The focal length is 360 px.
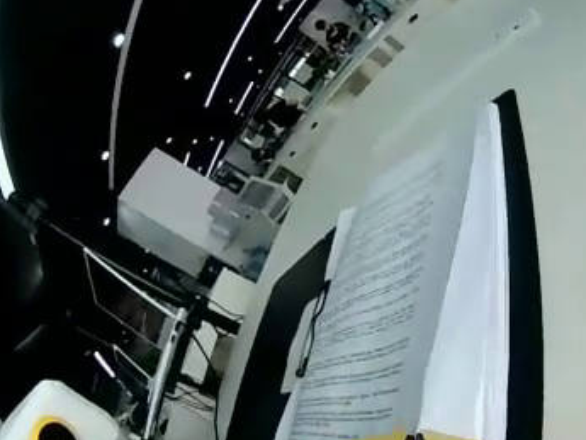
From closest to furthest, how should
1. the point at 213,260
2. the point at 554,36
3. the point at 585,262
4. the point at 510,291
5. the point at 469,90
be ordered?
the point at 585,262 → the point at 510,291 → the point at 554,36 → the point at 469,90 → the point at 213,260

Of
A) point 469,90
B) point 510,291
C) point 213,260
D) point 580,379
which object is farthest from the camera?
point 213,260

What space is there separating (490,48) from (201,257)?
4556 millimetres

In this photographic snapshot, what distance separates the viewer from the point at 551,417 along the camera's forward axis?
8.4 cm

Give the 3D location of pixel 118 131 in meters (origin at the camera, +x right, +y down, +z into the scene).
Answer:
(-2.170, -1.100, 3.883)

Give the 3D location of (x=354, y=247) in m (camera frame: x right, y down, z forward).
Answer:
(0.054, 0.024, 0.315)

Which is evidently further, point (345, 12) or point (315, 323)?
point (345, 12)

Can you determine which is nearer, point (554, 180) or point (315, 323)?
point (554, 180)

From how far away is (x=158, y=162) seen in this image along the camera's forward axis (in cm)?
493.2

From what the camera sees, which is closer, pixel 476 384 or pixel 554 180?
pixel 476 384

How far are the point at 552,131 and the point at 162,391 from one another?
0.687 m

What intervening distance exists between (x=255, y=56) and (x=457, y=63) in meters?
5.816

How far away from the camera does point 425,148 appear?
306mm

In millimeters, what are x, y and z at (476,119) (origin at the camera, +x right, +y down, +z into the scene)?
(141, -87, 255)

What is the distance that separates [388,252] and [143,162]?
522.1 centimetres

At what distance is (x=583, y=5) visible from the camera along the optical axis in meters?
0.203

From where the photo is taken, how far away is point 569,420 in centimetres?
7.7

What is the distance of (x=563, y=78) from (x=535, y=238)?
5.32 inches

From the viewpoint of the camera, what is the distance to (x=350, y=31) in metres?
4.981

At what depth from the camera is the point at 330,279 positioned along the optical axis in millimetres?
335

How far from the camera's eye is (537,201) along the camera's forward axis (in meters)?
0.150

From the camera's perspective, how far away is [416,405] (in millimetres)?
140

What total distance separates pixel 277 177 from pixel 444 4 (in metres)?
2.196
